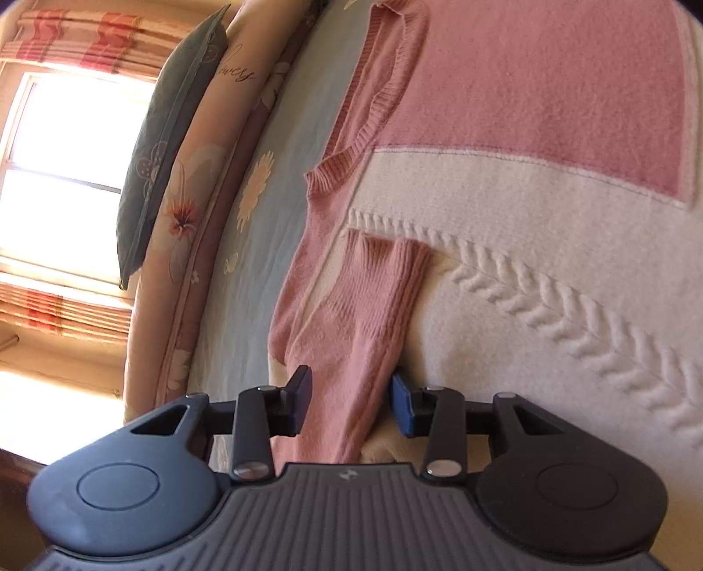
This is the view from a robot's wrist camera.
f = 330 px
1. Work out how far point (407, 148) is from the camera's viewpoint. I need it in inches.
Around 7.3 in.
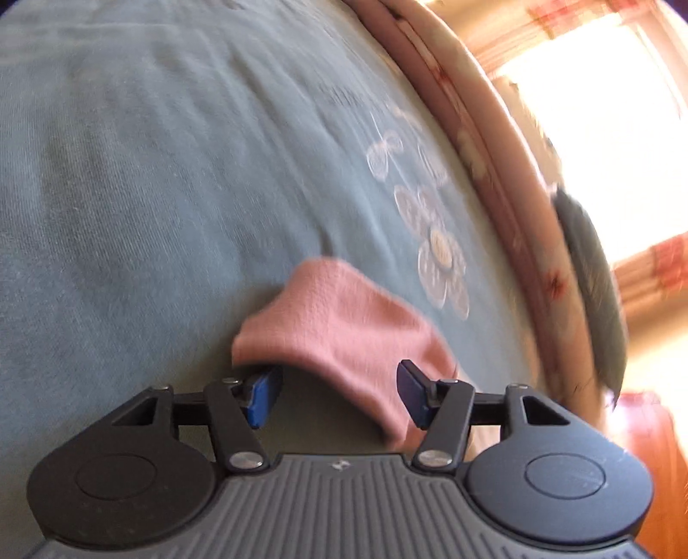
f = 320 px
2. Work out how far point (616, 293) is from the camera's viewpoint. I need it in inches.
Around 27.7 in.
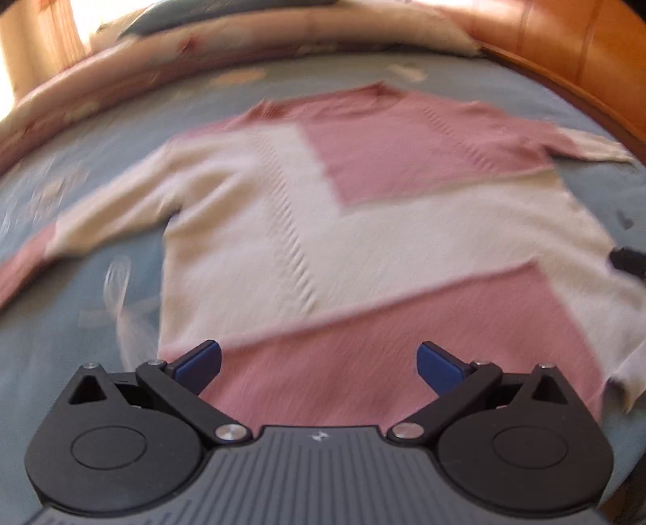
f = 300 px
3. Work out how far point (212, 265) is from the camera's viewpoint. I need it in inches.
Around 8.7 in.
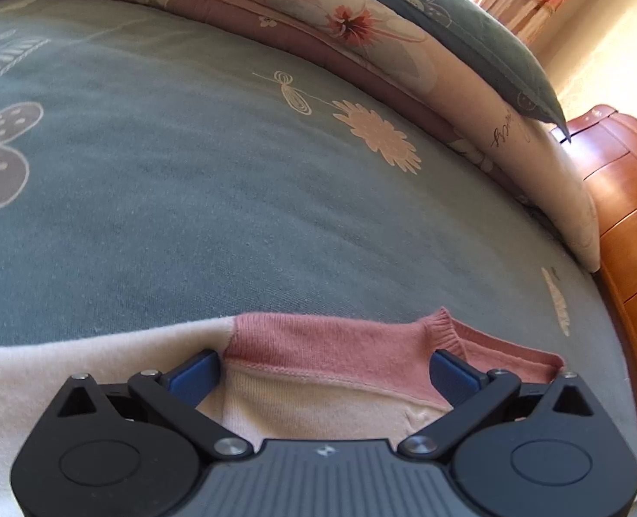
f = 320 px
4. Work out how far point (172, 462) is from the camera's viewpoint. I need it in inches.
Around 1.9 in.
